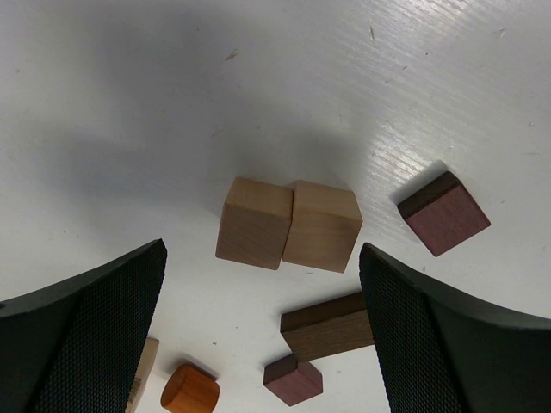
Reading the objects left to right like words in a sentence, does the orange cylinder seen at x=190, y=391 come after or before the tan block seen at x=328, y=221?
(1) after
(2) before
=> (2) before
A vertical line sweeps across the photo from right to left. Which does it reach last, the dark brown block seen at x=441, y=212 or the orange cylinder seen at x=190, y=391?
(1) the dark brown block
(2) the orange cylinder
=> (2) the orange cylinder
From the camera's view, is it untrue that the dark brown block seen at x=441, y=212 is not to the left of the tan block seen at x=328, y=221?
(1) yes
(2) no
=> (2) no
In top-left-origin pixel coordinates, is the y of the orange cylinder seen at x=190, y=391 minus the y of the tan block seen at x=328, y=221 negative or positive?
(1) positive
(2) negative
=> (1) positive
